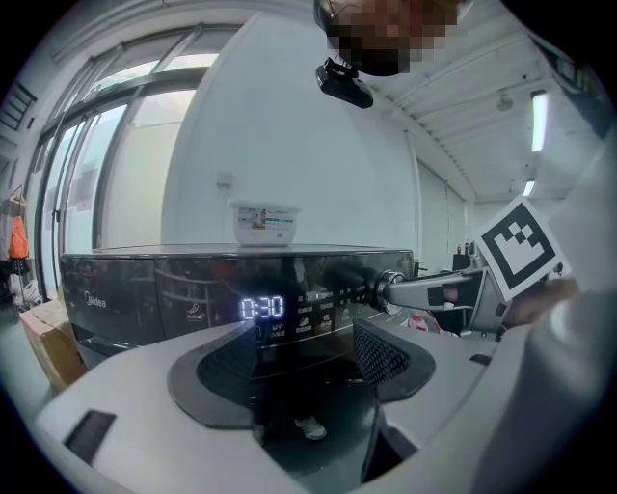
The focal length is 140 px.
Tell which is farther away: the spot at x=322, y=232 or the dial at x=380, y=288. Tell me briefly.
The spot at x=322, y=232, by depth.
Quick one: depth of the lit display at x=262, y=309 in inches? Tell me briefly.
5.0 inches from the camera.
Measure how far the dial at x=380, y=288 and the lit display at x=262, y=309 are from each other. In inches, please. Tell me briefly.
approx 6.1 inches
Tell me if the spot at x=208, y=263 is nearer to the camera than 1.8 inches. Answer yes or no.
no
Which of these is closer to the viewer: the spot at x=262, y=123 or the spot at x=350, y=150? Answer in a sentence.
The spot at x=262, y=123 is closest.
